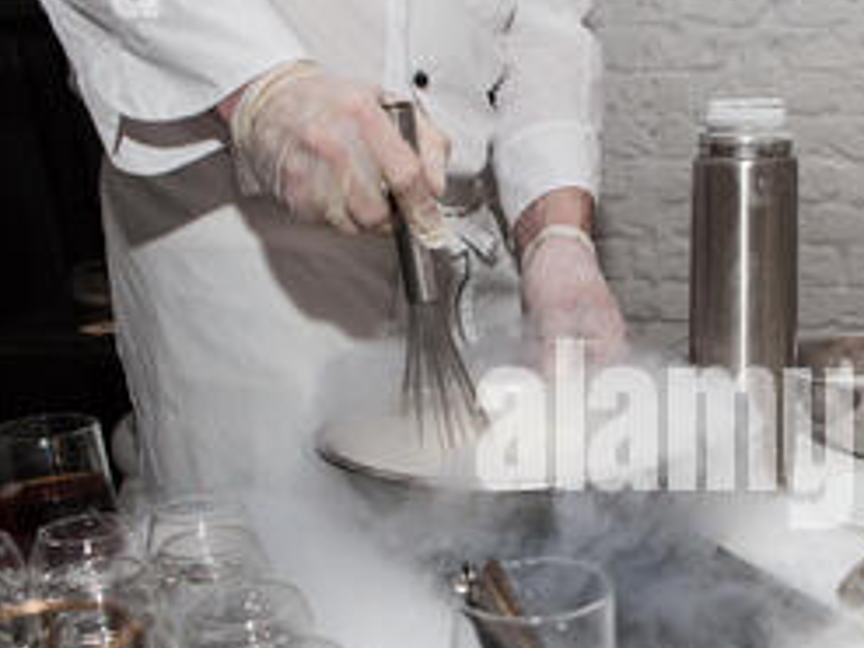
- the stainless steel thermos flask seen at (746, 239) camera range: 1.518 m
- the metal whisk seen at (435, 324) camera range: 1.432 m
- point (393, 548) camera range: 1.370 m
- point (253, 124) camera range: 1.562 m
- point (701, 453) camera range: 1.306 m
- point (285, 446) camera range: 1.874 m
